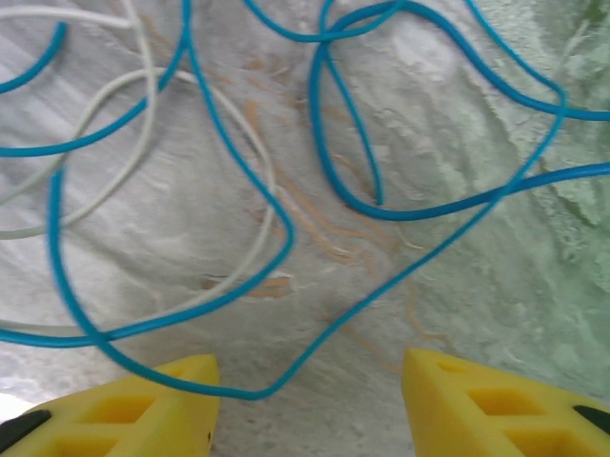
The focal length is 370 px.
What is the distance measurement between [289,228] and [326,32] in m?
0.058

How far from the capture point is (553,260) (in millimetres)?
133

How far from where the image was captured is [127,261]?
0.297ft

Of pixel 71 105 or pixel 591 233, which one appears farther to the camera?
pixel 591 233

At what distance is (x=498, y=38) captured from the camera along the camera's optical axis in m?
0.128

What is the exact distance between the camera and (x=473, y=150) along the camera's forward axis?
0.405ft

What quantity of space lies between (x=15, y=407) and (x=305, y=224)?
3.15 inches

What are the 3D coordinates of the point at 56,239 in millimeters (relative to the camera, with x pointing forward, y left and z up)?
(86, 58, -2)

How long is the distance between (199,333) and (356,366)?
0.150ft

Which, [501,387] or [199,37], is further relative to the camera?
[199,37]

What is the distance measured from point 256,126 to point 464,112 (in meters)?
0.070

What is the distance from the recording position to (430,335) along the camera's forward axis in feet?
0.380

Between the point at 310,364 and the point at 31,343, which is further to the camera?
the point at 310,364

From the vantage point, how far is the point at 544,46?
135 mm

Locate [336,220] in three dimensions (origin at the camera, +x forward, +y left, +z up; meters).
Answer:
(0.108, -0.009, 0.002)

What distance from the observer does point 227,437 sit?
96 millimetres

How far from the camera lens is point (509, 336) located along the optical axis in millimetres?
125
